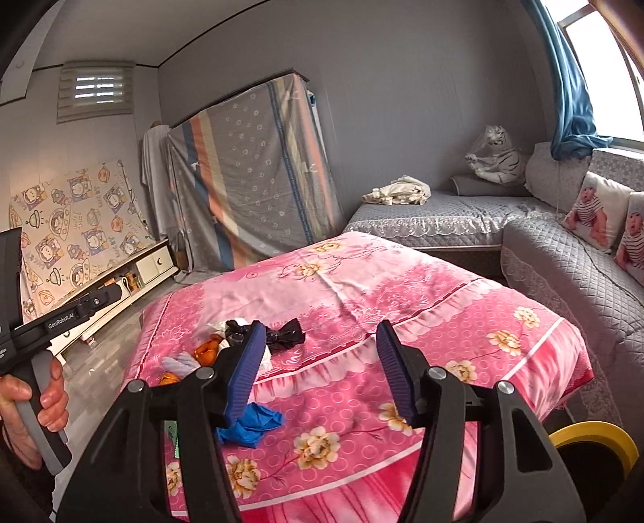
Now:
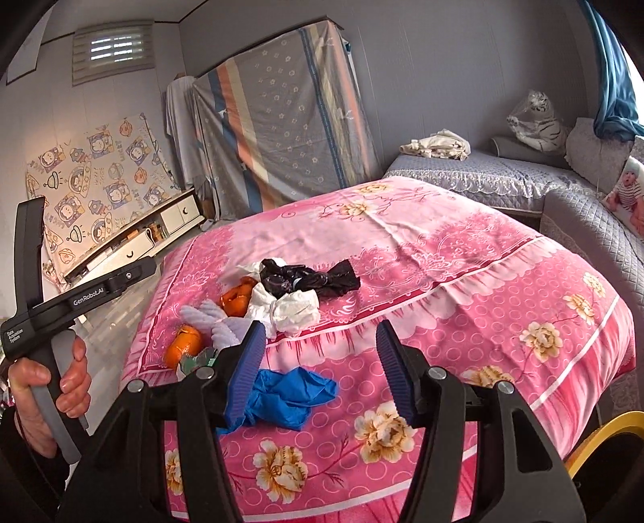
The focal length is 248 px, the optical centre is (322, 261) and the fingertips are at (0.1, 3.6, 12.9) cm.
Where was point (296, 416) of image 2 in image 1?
[253, 438]
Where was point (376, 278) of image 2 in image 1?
[319, 332]
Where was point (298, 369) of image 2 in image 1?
[251, 404]
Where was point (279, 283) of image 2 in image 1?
[240, 340]
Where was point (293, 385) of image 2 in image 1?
[249, 415]
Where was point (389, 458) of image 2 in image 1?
[318, 466]
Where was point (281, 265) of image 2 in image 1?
[242, 324]
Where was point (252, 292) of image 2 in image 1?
[219, 347]
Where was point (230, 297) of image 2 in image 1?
[202, 351]
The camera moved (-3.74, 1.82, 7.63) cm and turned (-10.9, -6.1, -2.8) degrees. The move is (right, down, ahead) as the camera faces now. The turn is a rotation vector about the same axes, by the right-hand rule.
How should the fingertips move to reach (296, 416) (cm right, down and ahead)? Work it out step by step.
Match in image 1: (253, 438)
Lens distortion: too large to triangulate
Depth by eye ≈ 16.2 cm
Right of the camera ≈ -1.9 cm
Down from the camera ≈ 11.9 cm
Offset = (right, down, depth) − fingertips = (-1.9, 11.9, 16.2) − (0.1, 3.6, 12.9) = (-2.0, 8.3, 3.3) cm
Would closing now pinch that exact spot? no
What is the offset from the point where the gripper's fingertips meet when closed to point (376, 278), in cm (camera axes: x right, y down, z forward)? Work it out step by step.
Match in image 1: (319, 332)
Lens distortion: small
Without the rotation = (319, 332) rotated by (10.9, 6.1, 2.8) degrees = (343, 284)
Parallax in x = 343 − 376 = -33 px
Pixels from centre = 343 − 322 = 21 px
Depth = (focal length × move right − pixels from centre × move ahead) / parallax = (248 × (-3.74) − 21 × 7.63) / (-33) = (-927.52 − 160.23) / (-33) = -1087.75 / (-33) = 33.0 cm
Right of the camera ≈ 7.4 cm
Down from the camera ≈ 2.3 cm
Offset = (right, down, depth) − fingertips = (7.4, 2.3, 33.0) − (0.1, 3.6, 12.9) = (7.3, -1.3, 20.1) cm
Would closing now pinch that exact spot? no
